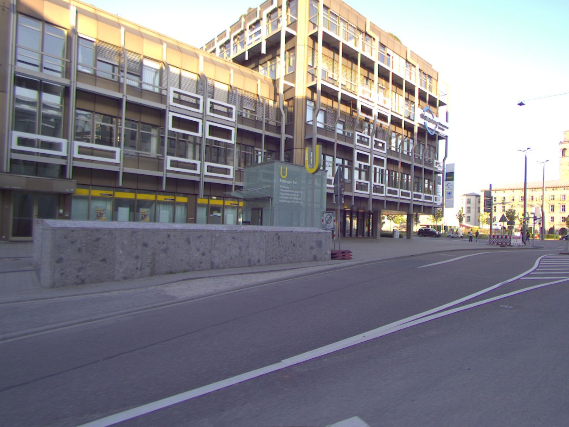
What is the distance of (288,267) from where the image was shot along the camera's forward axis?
10432mm

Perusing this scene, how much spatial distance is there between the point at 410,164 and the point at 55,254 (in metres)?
34.9

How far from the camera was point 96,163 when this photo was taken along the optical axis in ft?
64.1

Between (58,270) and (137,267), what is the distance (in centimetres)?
161

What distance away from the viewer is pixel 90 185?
2079 cm

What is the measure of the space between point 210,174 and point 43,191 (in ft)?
32.4

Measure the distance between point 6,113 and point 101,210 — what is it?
6.35 metres

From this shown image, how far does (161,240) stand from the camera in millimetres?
9036

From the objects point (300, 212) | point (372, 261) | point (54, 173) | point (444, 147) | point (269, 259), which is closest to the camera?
point (269, 259)

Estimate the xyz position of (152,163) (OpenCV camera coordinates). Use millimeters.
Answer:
(-8383, -3029, 22581)

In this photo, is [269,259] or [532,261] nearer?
[269,259]

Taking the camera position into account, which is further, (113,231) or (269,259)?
(269,259)

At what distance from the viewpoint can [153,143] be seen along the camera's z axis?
23.1 meters

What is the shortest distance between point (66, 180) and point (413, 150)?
112ft

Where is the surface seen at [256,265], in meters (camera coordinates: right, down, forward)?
(-0.80, 1.47, 10.38)

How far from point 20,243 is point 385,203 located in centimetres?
2981

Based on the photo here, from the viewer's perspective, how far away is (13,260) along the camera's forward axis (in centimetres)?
1163

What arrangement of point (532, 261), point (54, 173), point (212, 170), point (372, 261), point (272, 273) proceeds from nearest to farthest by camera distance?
point (272, 273), point (372, 261), point (532, 261), point (54, 173), point (212, 170)

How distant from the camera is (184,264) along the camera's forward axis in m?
9.37

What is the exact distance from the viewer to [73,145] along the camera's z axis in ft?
61.7

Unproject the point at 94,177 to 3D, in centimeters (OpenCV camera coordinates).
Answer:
(-1081, -194, 2041)

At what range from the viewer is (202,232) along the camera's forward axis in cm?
967

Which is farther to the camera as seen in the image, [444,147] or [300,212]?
[444,147]
